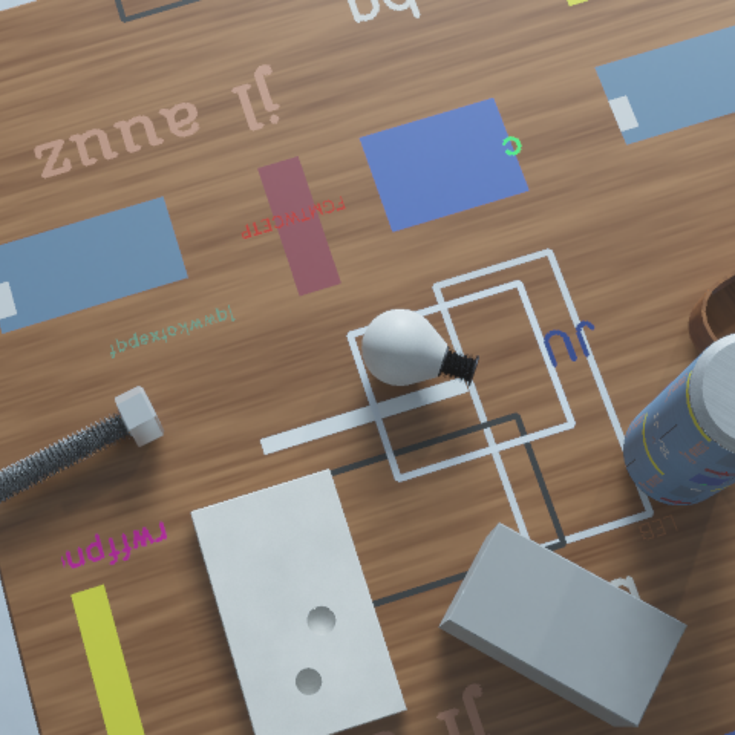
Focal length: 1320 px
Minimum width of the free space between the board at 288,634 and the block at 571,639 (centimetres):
2.8
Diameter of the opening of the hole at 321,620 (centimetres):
1.4
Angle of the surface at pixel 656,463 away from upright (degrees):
0
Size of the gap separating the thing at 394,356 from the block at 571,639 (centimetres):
7.3
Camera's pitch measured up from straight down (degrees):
15
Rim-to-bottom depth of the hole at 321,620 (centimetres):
0.4
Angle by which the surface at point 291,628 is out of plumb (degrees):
90
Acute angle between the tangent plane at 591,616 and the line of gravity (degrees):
90
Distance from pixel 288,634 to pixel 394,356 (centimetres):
14.5
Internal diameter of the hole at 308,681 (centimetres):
1.3
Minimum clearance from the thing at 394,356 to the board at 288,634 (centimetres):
5.1
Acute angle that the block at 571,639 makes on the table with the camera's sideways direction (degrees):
29
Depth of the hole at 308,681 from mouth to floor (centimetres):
0.7
